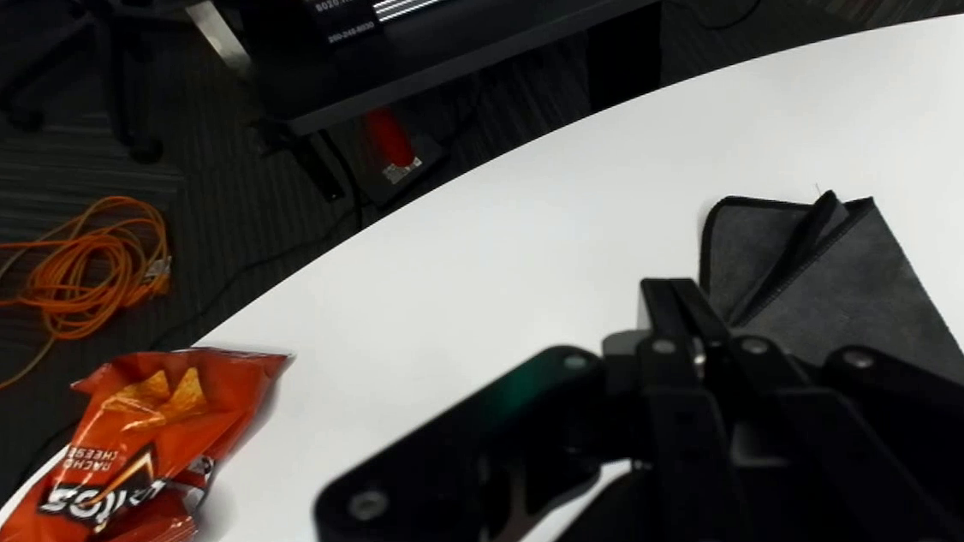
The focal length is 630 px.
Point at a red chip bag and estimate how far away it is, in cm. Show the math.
Position in the image: (146, 443)
Edge pixels: (80, 420), (207, 490)
Apparent size = √((207 − 80)² + (490 − 420)²) = 145 px
Actual size ≈ 8.3 cm
Depth = focal length × actual size ÷ apparent size = 630 × 8.3 ÷ 145 = 36.1 cm
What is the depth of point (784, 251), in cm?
40.0
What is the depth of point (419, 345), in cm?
40.3
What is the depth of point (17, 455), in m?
1.173
